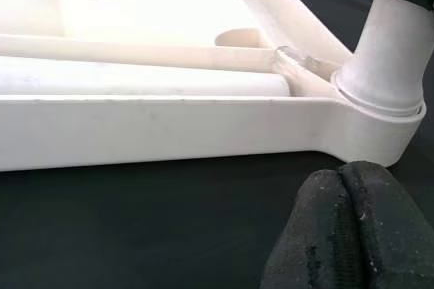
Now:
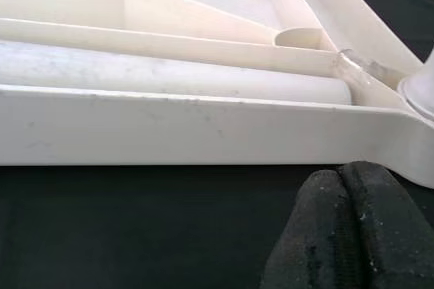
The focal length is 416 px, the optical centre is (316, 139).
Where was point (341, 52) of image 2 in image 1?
[278, 49]
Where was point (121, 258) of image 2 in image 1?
[76, 251]
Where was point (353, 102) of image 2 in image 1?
[291, 94]
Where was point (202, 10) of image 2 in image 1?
[141, 15]
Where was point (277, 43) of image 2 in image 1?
[217, 43]
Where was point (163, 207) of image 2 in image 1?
[114, 202]
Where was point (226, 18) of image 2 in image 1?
[166, 22]
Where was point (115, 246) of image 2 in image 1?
[69, 241]
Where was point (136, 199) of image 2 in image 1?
[87, 197]
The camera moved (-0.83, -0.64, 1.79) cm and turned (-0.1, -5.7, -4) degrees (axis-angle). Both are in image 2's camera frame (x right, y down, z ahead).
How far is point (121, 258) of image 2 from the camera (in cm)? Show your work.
In image 1: (76, 251)
Lens distortion: small
Without the rotation = (76, 251) rotated by (0.1, 5.7, 4) degrees = (122, 230)
Parallax in y = 230 - 258 = -28 px
Pixels from centre = 230 - 139 = 91 px
Depth = (focal length * move down - pixels from centre * move ahead) / parallax = (416 * (-0.64) - 91 * 1.79) / (-28) = (-266.24 - 162.89) / (-28) = -429.13 / (-28) = 15.3 cm
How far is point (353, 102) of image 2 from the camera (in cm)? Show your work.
In image 1: (291, 94)
Lens distortion: small
Without the rotation = (291, 94) rotated by (0.1, 5.7, 4) degrees = (336, 93)
Parallax in x = 336 - 353 = -17 px
Pixels from centre = 336 - 316 = 20 px
Depth = (focal length * move right - pixels from centre * move ahead) / parallax = (416 * (-0.83) - 20 * 1.79) / (-17) = (-345.28 - 35.8) / (-17) = -381.08 / (-17) = 22.4 cm
